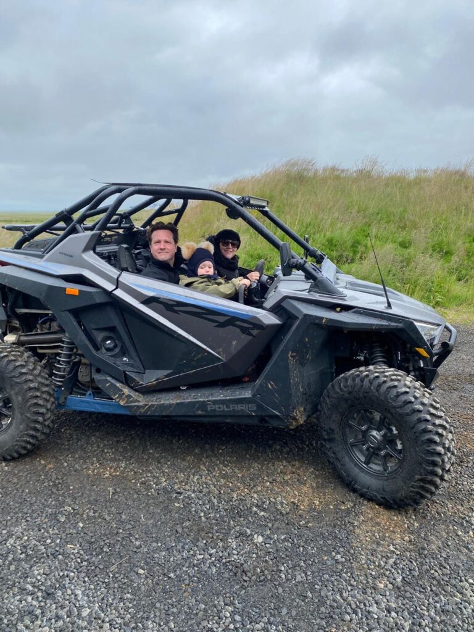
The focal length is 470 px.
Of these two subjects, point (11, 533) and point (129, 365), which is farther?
point (129, 365)

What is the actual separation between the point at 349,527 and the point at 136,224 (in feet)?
12.0

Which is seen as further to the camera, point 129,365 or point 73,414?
point 73,414

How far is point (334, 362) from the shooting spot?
306 cm

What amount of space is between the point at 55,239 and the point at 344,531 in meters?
2.77

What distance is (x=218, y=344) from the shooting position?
9.50ft

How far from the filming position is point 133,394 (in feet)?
10.2

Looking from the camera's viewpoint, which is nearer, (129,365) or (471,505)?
(471,505)

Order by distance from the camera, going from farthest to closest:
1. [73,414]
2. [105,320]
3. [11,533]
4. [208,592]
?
[73,414]
[105,320]
[11,533]
[208,592]

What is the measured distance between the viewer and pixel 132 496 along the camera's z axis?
2.73m

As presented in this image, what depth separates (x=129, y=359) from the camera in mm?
3178

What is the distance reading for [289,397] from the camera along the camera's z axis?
9.14 feet

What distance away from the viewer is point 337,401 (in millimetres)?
2734

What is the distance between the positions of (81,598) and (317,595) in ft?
3.35

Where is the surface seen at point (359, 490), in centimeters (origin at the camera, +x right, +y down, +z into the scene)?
(71, 100, 269)

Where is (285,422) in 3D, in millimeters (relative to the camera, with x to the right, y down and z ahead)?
(297, 654, 2865)

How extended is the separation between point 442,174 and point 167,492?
11480mm

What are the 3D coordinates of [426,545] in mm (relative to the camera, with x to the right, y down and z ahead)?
(943, 1146, 2326)

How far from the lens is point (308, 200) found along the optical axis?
34.6 feet

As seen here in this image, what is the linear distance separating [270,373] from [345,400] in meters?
0.46

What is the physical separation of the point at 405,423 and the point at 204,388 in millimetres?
1259

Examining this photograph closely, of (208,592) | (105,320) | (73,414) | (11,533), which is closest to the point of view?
(208,592)

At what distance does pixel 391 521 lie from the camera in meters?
2.51
